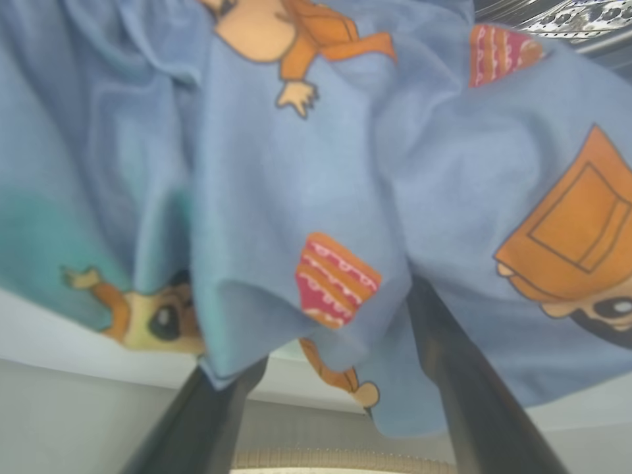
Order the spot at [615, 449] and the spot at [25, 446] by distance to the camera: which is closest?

spot at [25, 446]

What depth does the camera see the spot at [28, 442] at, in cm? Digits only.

27.4

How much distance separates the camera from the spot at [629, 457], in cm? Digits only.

33.6

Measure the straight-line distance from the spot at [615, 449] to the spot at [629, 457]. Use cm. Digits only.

2.3

